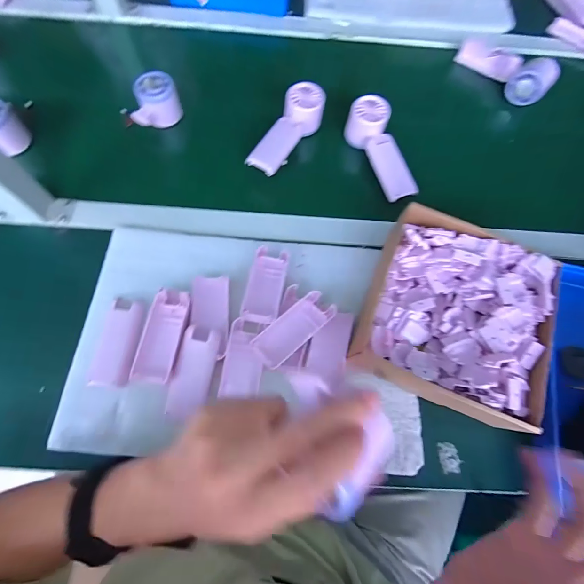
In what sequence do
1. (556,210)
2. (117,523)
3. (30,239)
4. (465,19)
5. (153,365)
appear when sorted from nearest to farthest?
(117,523) < (153,365) < (30,239) < (465,19) < (556,210)

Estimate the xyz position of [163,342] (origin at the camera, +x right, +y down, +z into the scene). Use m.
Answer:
(-0.146, 0.057, 0.375)

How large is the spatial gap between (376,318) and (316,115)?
328 mm

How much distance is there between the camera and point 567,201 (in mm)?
875

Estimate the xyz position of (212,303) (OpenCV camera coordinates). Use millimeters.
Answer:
(-97, 14, 400)

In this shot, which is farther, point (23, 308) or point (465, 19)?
point (465, 19)

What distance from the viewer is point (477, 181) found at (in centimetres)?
110.7

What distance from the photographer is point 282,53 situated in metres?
0.787

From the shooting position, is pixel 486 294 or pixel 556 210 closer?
pixel 486 294

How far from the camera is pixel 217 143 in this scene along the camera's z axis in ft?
2.815

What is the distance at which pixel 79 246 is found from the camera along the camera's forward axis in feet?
2.019

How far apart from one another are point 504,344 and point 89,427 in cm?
47.4

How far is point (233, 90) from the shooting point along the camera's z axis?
805 millimetres

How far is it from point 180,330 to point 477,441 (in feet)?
1.184

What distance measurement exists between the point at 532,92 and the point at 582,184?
445 millimetres

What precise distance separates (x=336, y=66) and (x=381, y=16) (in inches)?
6.45

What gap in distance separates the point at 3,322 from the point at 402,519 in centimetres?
70.5

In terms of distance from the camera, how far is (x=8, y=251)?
534 millimetres

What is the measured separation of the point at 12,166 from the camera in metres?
0.402

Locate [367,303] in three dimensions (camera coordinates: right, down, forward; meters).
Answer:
(0.093, 0.014, 0.404)

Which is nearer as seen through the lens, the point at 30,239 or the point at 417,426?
the point at 417,426

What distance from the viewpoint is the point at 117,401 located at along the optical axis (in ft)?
1.217

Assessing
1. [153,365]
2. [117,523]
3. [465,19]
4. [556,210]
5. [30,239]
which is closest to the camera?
[117,523]
